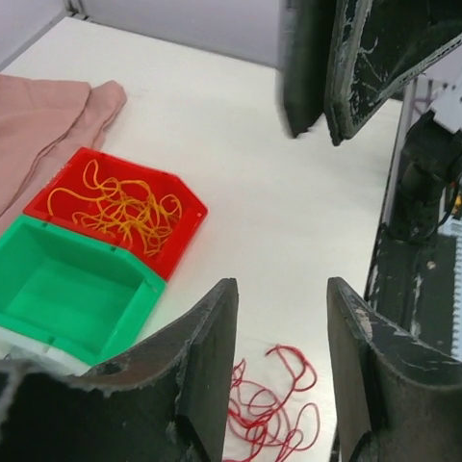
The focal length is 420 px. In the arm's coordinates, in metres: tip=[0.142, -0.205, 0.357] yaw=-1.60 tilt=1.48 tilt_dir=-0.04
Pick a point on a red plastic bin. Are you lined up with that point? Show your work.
Red plastic bin: at (165, 183)
Spot straight below the gripper: (267, 435)
Gap right in the image ≈ -0.138 m
Gap up in the image ≈ 0.288 m
Image right, in the arm's axes = (cos(yaw), sin(yaw)) = (cos(-1.60), sin(-1.60)) = (-0.029, -1.000)
Image up, in the arm's axes = (-sin(yaw), cos(yaw)) = (1.000, -0.029)
Move = gap right × image right + gap up × image up = -0.138 × (-0.029, -1.000) + 0.288 × (1.000, -0.029) = (0.292, 0.130) m
Target = tip + move = (0.142, -0.205) + (0.292, 0.130) = (0.434, -0.075) m
Distance to move = √(0.292² + 0.130²) = 0.320 m
Lined up (within 0.02 m)? 0.320 ≥ 0.02, so no
